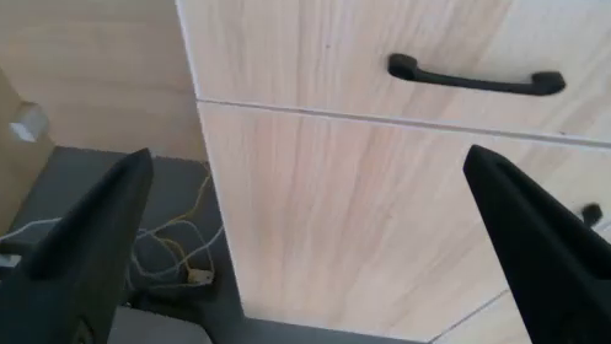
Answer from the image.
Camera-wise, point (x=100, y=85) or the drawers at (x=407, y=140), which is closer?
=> drawers at (x=407, y=140)
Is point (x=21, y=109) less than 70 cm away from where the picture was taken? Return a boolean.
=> False
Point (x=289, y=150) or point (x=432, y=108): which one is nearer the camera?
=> point (x=432, y=108)
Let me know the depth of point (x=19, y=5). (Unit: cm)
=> 90.6
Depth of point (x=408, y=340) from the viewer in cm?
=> 112.3
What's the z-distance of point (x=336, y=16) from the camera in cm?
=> 29.3
